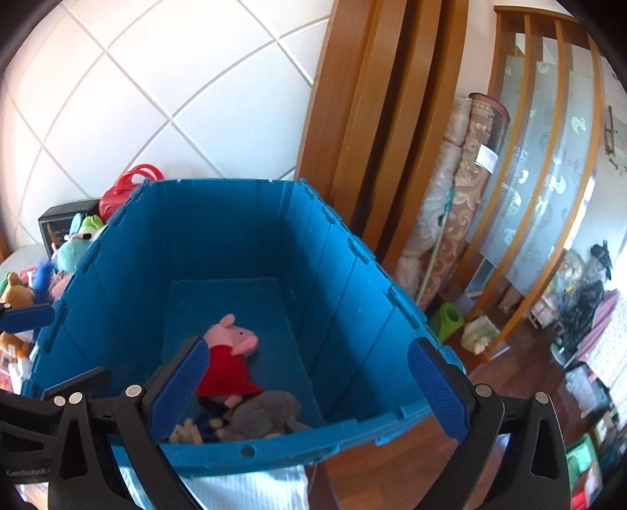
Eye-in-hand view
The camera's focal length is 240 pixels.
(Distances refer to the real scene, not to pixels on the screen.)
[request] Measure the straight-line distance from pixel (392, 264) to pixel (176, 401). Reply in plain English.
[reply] The vector from pixel (392, 264) to pixel (176, 401) has a length of 100.1 cm.
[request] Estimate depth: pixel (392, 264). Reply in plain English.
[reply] The distance between the lens and pixel (392, 264) is 98.6 cm.
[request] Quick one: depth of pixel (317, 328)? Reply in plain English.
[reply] From the lens, pixel (317, 328) is about 44.9 cm away.
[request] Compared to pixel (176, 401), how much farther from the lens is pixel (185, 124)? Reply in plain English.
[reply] Behind pixel (176, 401), at a greater camera distance, sits pixel (185, 124), by 52.0 cm.
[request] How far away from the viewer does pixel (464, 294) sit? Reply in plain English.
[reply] From the lens, pixel (464, 294) is about 119.7 cm away.
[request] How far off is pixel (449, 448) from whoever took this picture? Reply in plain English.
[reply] The distance from the camera to pixel (449, 448) comes out to 100.3 cm.
